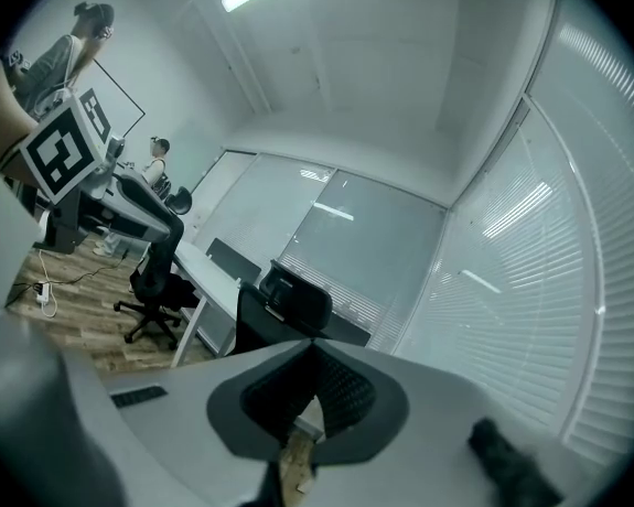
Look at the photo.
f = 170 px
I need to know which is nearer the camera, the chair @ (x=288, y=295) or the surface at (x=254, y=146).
the chair @ (x=288, y=295)
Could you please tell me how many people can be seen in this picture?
Two people
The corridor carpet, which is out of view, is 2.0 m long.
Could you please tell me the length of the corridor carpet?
2.0 m
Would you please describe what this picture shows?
It is a tilted wide-angle view of an office with desks, dark chairs, large glass panels with blinds, people off to the left, and a dark gripper in the foreground.
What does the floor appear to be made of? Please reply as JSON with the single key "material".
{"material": "wood or wood-look planks"}
